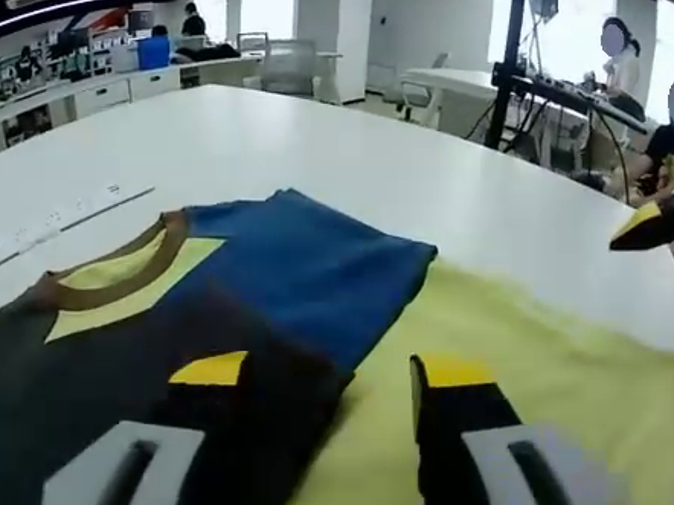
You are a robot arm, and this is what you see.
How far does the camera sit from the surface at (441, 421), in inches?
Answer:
about 2.9 in
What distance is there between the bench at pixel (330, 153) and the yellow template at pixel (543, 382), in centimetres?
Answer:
about 34.3 cm
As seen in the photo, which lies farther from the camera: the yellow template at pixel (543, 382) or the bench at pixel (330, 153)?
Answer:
the bench
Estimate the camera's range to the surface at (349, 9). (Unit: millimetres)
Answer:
about 3317 mm
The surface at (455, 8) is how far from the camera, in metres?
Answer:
about 3.370 m
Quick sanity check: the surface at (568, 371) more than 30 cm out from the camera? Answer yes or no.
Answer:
no
